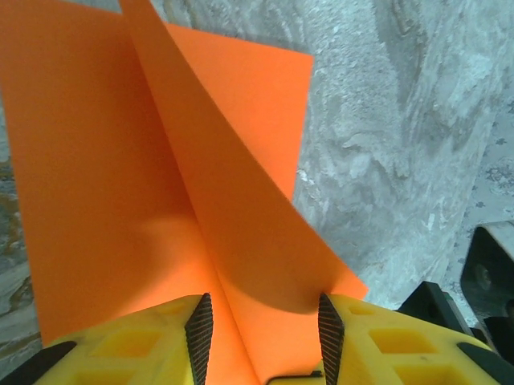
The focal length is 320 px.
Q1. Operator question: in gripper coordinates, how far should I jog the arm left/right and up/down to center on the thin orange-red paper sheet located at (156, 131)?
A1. left: 2.9cm / up: 5.0cm

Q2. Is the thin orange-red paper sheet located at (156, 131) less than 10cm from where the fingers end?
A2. yes

